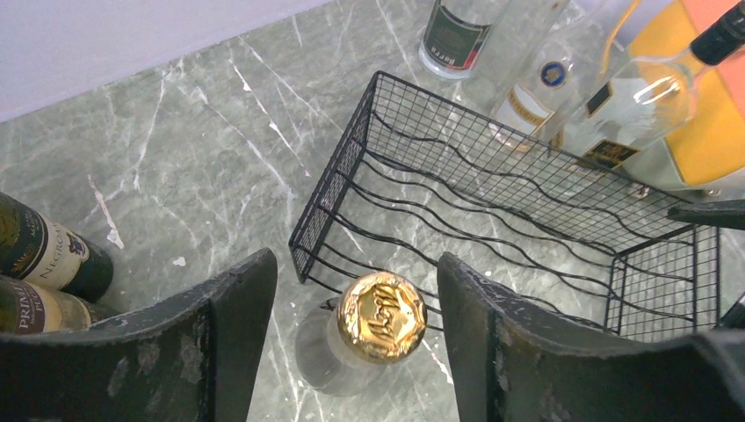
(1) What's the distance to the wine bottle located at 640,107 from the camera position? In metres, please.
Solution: The camera is 0.375 metres from the wine bottle located at 640,107.
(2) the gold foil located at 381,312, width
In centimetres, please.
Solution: Somewhere near 2.7 centimetres.
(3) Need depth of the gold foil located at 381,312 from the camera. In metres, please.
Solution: 0.115 metres or so.
